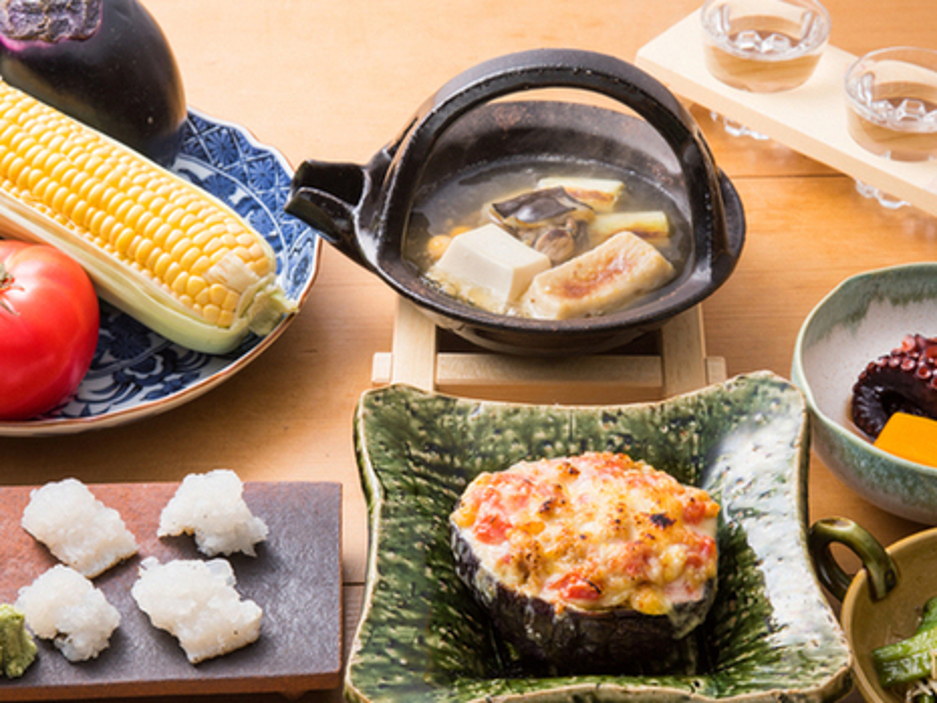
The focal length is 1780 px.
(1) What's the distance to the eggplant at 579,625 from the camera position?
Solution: ~22.6 inches.
